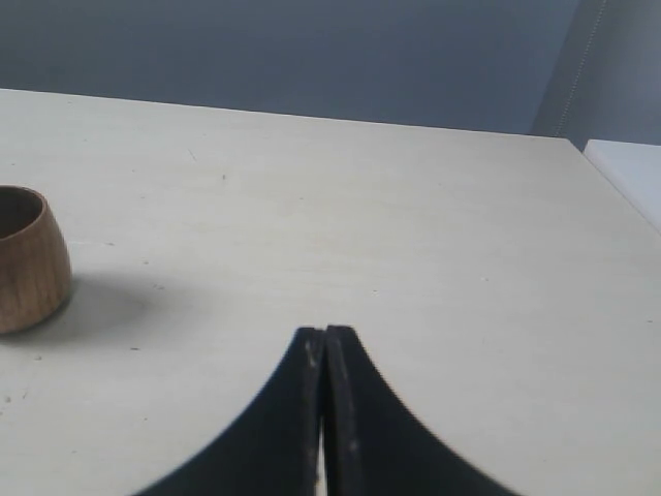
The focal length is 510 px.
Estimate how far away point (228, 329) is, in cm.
35.1
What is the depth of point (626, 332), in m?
0.392
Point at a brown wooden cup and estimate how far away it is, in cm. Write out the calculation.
Location: (35, 268)
Edge pixels: (35, 192), (35, 322)
Apparent size = 322 - 192 = 130 px
Physical size ~ 8.2 cm
Depth = focal length * physical size / apparent size = 510 * 8.2 / 130 = 32.2 cm
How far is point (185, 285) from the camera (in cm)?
38.3
